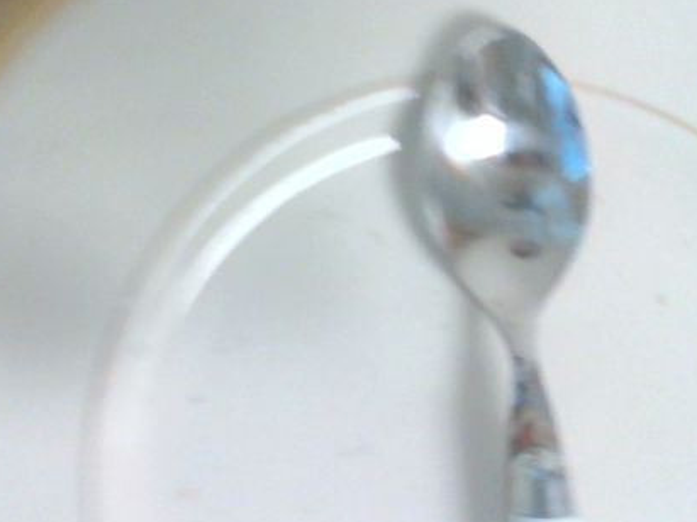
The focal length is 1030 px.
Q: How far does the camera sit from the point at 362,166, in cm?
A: That's 24.0 cm.
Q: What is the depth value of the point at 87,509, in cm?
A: 22.5 cm, roughly.
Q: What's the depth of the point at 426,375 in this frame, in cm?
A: The point at 426,375 sits about 24.1 cm away.
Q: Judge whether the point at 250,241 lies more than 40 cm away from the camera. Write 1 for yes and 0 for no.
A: 0
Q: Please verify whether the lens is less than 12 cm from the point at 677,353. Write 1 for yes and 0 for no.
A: 0
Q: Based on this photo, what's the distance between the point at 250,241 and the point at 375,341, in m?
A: Just about 0.037 m.
